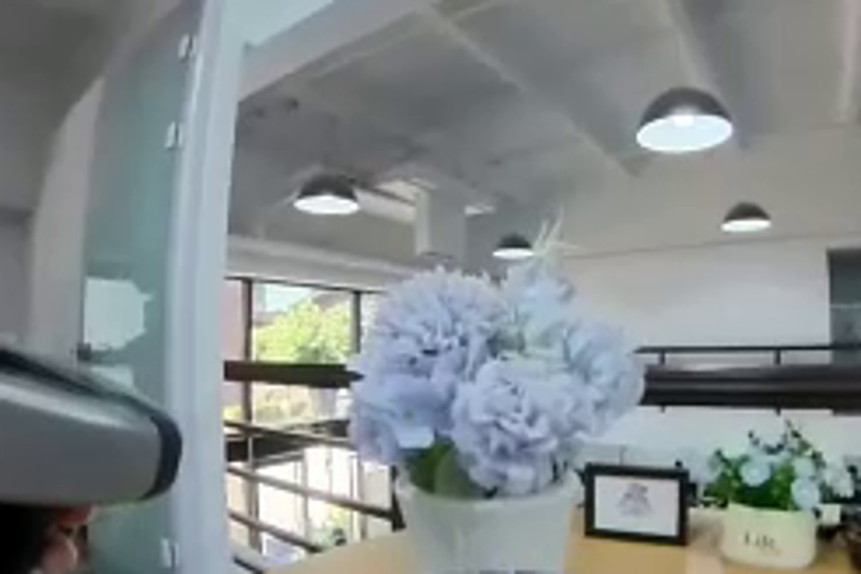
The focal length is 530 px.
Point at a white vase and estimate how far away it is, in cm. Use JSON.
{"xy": [484, 523], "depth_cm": 18.7}
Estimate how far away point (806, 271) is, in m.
5.043
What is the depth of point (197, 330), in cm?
149.9
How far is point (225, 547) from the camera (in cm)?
152.1
